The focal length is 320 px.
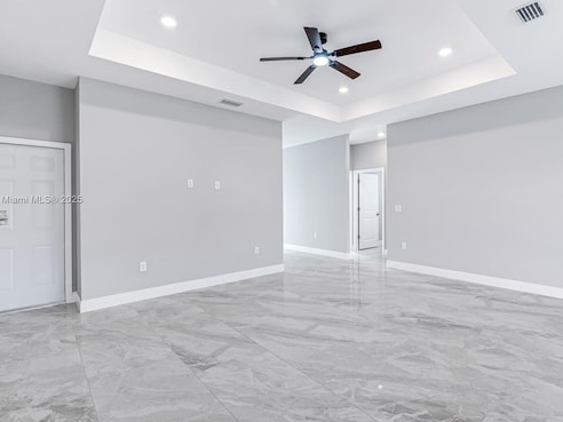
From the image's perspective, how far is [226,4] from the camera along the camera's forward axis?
9.33 feet

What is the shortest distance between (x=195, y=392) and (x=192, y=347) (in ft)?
2.43

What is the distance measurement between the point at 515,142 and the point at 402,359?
12.1 feet

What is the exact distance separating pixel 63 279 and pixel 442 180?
18.7 ft

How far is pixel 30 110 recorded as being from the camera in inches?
159

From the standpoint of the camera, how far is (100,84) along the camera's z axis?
4.02m

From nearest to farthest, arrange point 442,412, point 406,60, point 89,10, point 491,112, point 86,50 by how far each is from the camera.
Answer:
point 442,412 → point 89,10 → point 86,50 → point 406,60 → point 491,112

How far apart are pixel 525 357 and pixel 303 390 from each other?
1851 millimetres

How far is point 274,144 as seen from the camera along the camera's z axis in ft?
18.9

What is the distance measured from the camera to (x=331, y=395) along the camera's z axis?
2.15m

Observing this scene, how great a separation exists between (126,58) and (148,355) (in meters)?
3.00

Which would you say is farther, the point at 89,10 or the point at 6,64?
the point at 6,64

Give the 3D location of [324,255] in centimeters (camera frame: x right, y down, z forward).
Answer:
(101, 102, 742)

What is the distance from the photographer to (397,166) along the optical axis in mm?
5881

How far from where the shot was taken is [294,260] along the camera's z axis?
22.8 ft

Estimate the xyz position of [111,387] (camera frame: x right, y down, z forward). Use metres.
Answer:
(-1.16, 1.21, 2.36)

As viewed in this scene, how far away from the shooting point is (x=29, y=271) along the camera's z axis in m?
4.12

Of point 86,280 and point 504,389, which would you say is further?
point 86,280

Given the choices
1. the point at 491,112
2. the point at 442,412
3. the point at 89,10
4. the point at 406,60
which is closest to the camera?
the point at 442,412

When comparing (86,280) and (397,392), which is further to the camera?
(86,280)

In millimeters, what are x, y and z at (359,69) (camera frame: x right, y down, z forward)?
(1048, -1882, 4170)

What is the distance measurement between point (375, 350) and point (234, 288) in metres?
2.57

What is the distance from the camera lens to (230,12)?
9.74 feet
